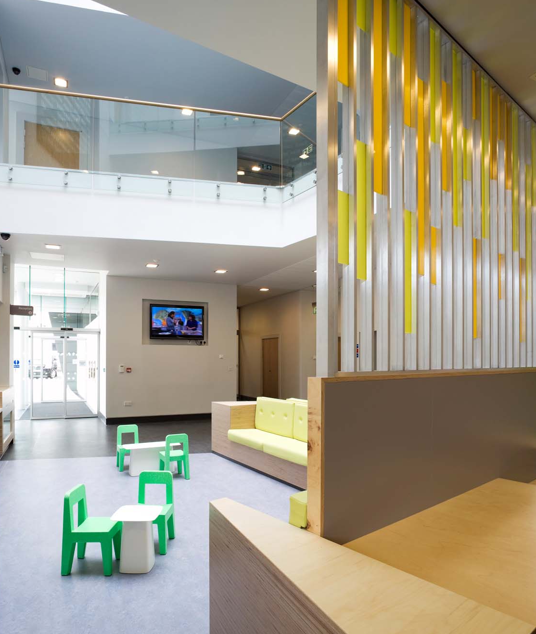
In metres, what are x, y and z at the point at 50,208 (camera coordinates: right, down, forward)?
(-3.14, -1.57, 6.85)

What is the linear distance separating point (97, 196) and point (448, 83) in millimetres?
5661

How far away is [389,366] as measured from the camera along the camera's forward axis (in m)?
2.24

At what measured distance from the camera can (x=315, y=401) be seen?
1882 mm

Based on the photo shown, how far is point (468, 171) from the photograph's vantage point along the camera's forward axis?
283 cm

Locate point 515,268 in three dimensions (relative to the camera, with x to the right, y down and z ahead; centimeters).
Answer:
(171, -34, 332)

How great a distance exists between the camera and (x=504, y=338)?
319 cm

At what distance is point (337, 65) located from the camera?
1.99 meters

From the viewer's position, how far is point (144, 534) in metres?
3.28

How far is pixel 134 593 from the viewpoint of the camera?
299 cm

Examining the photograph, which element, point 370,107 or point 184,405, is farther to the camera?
point 184,405

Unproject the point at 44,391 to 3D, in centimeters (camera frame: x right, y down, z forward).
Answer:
(-545, 181, 1150)

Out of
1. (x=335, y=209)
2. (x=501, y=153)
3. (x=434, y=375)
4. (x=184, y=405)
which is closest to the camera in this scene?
(x=335, y=209)

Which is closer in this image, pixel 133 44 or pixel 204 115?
pixel 204 115

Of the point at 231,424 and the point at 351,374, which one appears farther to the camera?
the point at 231,424

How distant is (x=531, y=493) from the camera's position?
2585 millimetres

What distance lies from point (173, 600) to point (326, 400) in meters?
1.93

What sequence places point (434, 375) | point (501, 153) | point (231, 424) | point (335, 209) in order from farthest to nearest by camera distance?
1. point (231, 424)
2. point (501, 153)
3. point (434, 375)
4. point (335, 209)

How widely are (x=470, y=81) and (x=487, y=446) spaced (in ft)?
7.02

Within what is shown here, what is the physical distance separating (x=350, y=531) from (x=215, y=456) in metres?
5.41

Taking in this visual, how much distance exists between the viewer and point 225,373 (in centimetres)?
1133

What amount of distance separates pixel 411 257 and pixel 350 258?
1.60 ft

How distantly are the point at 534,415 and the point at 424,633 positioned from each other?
253cm
